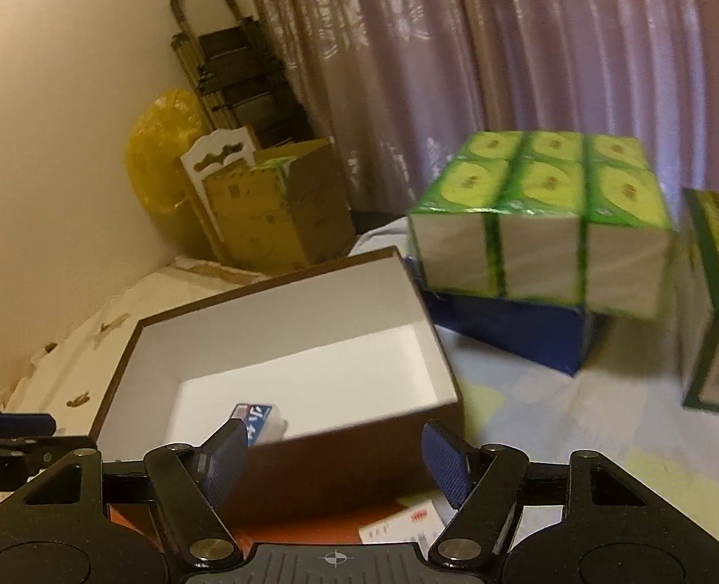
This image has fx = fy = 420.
Query: The spot at x=467, y=176 vs the spot at x=297, y=178, which is nearer the lens?
Result: spot at x=467, y=176
Query: How far back from the lens is the spot at x=41, y=308? (in feet)
Result: 4.4
Query: camera to the spot at x=491, y=92 distance pls
(in feet)
Result: 4.1
Query: Who's farther from the camera here, the spot at x=280, y=234 or the spot at x=610, y=167?
Result: spot at x=280, y=234
Query: Estimate the distance that separates the spot at x=221, y=143 and the spot at x=297, y=178. (in feet)
Result: 1.6
